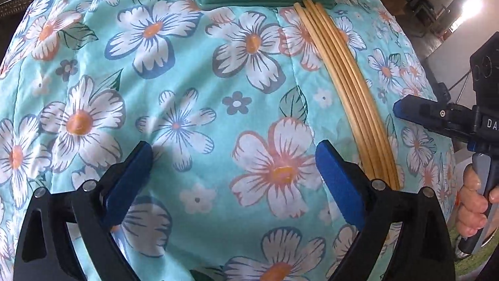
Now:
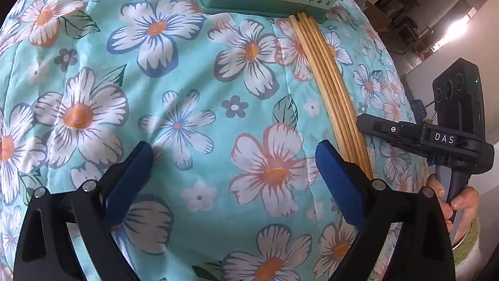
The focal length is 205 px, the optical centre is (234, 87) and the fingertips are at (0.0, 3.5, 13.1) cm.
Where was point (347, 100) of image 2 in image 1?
[364, 86]
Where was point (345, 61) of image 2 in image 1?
[359, 45]
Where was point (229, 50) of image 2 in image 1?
[228, 44]
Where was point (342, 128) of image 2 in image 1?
[358, 118]
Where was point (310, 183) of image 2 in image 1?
[323, 182]
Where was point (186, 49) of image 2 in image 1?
[183, 47]
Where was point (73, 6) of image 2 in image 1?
[71, 18]
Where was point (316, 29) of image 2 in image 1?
[324, 15]
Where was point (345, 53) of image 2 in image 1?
[358, 37]
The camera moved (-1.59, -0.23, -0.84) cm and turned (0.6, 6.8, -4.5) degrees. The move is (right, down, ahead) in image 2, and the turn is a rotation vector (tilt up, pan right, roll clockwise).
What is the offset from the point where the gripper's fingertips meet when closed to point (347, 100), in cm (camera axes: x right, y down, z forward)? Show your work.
In image 1: (364, 86)
Lens distortion: too large to triangulate
Depth by eye: about 18.6 cm
Right of the camera: about 11.6 cm
Down from the camera: about 1.3 cm
From the fingertips = (right, down, depth) - fingertips = (11.6, 1.3, 18.6) - (0.0, 3.5, 13.1) = (11.6, -2.2, 5.5) cm
Between the fingers? no
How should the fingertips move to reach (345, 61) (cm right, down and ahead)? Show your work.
In image 1: (359, 45)
Lens distortion: too large to triangulate
Depth by eye: about 22.4 cm
Right of the camera: about 13.7 cm
Down from the camera: about -3.2 cm
From the fingertips = (right, down, depth) - fingertips = (13.7, -3.2, 22.4) - (0.0, 3.5, 13.1) = (13.7, -6.7, 9.3) cm
Between the fingers? no
